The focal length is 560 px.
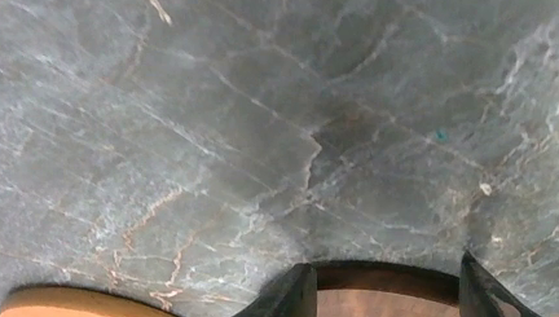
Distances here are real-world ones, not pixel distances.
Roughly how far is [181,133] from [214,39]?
2.9 centimetres

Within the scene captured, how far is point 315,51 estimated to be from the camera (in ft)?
0.326

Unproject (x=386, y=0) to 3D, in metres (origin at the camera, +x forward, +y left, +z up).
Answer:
(0.088, -0.017, 0.025)

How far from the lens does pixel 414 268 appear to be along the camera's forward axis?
0.145 m

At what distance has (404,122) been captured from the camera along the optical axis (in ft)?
0.349

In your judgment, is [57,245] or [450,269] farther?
[57,245]

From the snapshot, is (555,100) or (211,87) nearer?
(555,100)

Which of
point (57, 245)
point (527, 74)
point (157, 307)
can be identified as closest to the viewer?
point (527, 74)

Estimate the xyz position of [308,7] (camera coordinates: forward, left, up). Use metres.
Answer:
(0.093, -0.005, 0.024)

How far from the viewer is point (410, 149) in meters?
0.111

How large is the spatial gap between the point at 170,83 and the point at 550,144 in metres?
0.074

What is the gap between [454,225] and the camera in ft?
0.415

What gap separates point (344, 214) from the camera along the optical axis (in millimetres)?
134

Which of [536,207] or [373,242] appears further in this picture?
[373,242]

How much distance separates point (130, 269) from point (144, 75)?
0.288ft

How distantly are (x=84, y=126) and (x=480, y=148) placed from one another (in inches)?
3.36

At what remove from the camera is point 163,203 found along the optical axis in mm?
150

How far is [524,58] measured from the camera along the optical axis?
0.088 m

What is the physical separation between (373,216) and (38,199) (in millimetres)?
91

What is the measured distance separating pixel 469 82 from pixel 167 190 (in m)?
0.081

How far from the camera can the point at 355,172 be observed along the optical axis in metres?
0.121

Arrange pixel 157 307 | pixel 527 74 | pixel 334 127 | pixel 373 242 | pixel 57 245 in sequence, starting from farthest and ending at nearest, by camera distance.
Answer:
pixel 157 307, pixel 57 245, pixel 373 242, pixel 334 127, pixel 527 74

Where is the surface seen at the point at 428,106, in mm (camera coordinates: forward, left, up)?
(102, -28, 10)
